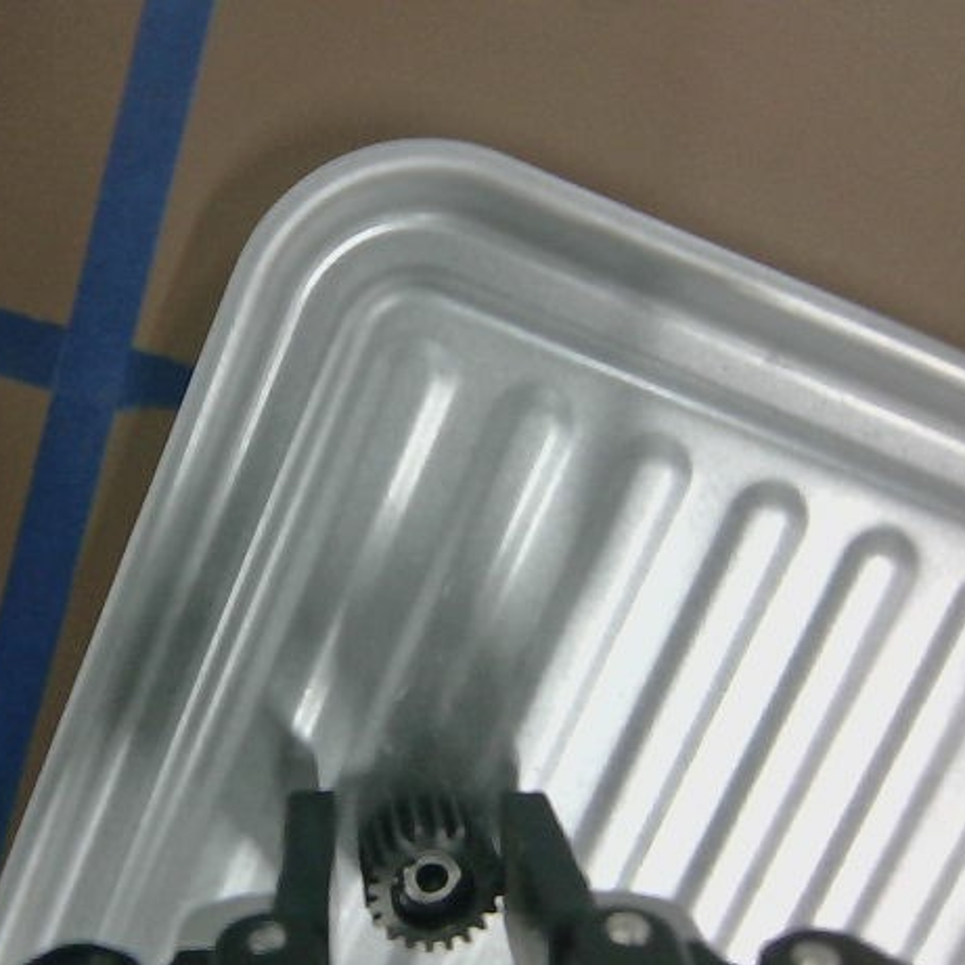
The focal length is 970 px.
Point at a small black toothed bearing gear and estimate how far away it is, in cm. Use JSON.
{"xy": [432, 869], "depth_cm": 15.2}
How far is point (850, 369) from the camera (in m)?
0.149
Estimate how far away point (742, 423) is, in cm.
15.1
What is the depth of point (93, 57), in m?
0.143
